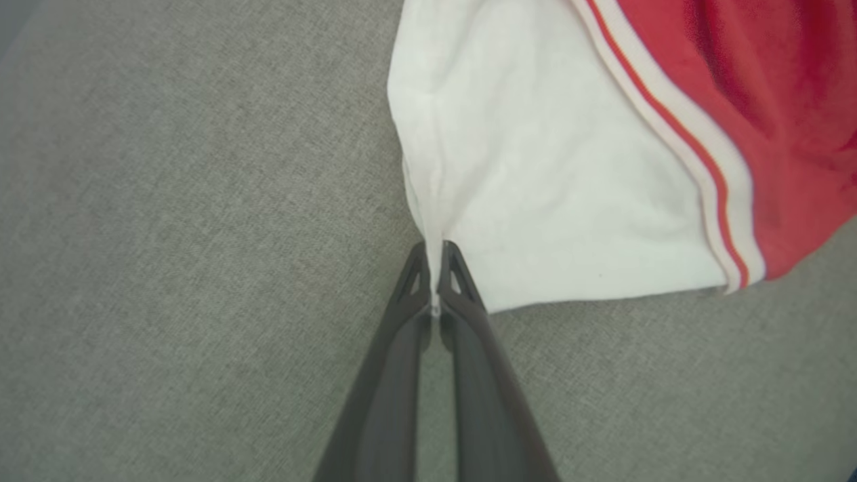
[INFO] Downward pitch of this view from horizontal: 87°
